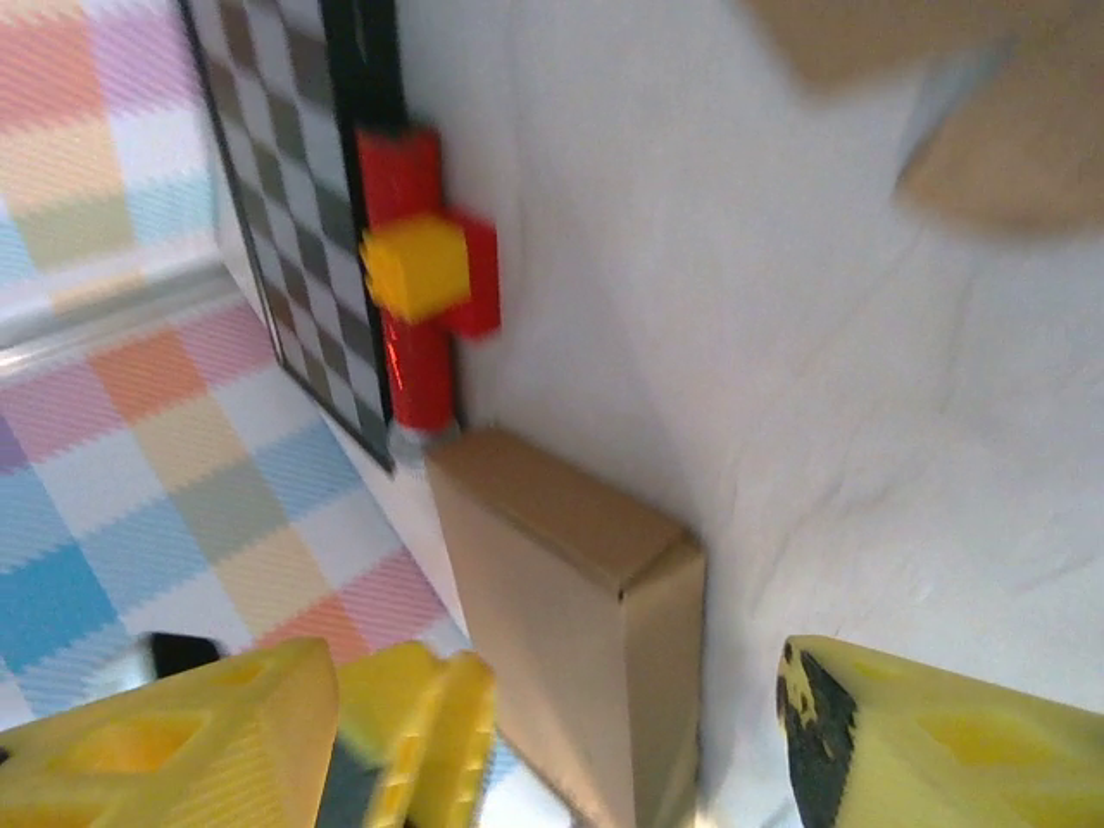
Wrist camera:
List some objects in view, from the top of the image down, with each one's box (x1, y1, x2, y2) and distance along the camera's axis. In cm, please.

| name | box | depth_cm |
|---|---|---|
| black white checkered board | [191, 0, 390, 459] | 37.0 |
| colorful plaid cloth | [0, 0, 216, 321] | 57.1 |
| brown cardboard piece | [899, 5, 1104, 233] | 16.4 |
| red block | [357, 128, 443, 229] | 33.2 |
| red block | [440, 210, 500, 338] | 36.6 |
| yellow block | [362, 214, 471, 323] | 32.4 |
| colorful plaid cloth | [0, 297, 571, 828] | 69.5 |
| red cylinder | [380, 309, 454, 431] | 40.2 |
| brown cardboard box | [430, 430, 706, 828] | 33.2 |

